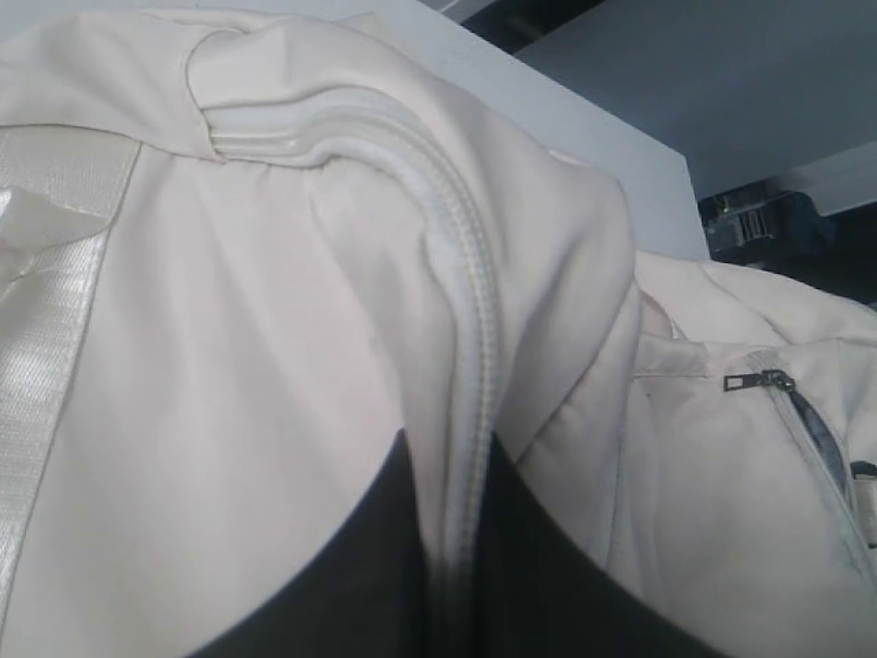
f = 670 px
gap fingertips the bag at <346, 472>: 10cm
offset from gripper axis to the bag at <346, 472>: 3cm to the left, 5cm down
